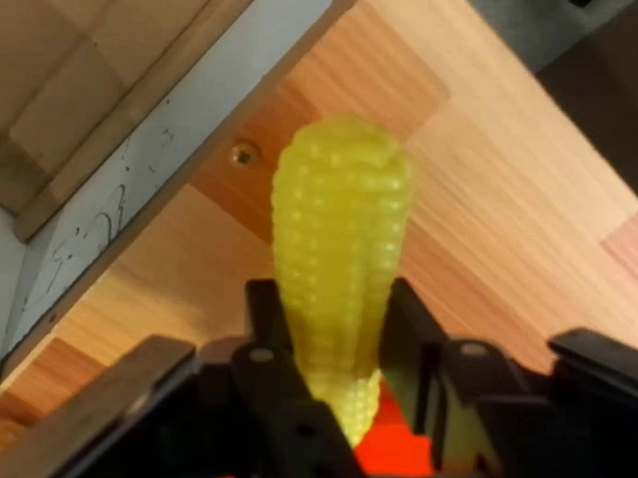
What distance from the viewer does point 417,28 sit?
0.164m

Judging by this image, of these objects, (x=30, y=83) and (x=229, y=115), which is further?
(x=30, y=83)

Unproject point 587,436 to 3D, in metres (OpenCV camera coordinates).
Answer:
(0.045, 0.034, 0.123)

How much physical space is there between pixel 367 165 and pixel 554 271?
0.309ft

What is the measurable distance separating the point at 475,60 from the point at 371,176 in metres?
0.051

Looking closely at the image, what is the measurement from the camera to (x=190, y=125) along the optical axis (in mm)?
197

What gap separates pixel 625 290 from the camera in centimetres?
21.8

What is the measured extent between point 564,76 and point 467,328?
0.651 meters

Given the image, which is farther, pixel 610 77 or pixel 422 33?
pixel 610 77

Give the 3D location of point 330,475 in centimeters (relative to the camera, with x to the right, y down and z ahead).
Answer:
(0.1, 3.0, 8.7)

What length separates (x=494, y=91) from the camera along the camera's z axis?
17.6cm

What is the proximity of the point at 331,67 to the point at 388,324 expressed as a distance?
6.3 centimetres

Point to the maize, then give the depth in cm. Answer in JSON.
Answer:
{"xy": [342, 222], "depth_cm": 14.3}

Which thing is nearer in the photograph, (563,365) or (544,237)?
(563,365)

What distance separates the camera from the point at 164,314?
0.616 ft

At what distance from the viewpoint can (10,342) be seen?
0.659ft

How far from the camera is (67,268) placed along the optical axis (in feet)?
0.663

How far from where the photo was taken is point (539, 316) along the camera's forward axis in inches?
8.54
